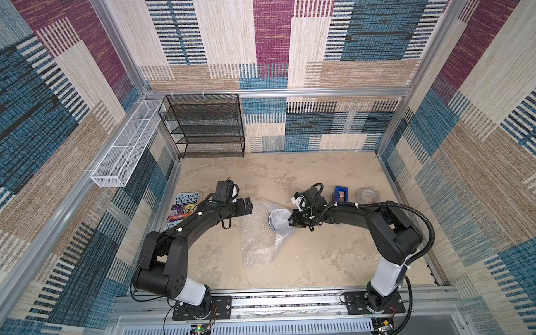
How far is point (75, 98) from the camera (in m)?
0.621
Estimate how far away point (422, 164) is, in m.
0.926
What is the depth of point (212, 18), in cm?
74.3
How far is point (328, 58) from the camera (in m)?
0.864
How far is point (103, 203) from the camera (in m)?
0.723
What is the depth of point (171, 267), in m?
0.442
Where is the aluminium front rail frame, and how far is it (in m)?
(303, 311), 0.746 m
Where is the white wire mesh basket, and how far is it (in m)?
(116, 167), 0.719 m
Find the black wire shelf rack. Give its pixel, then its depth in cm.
(200, 125), 112.1 cm
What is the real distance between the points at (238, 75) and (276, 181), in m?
0.528
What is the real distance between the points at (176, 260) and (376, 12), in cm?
98.5
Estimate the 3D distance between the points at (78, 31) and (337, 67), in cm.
89.7
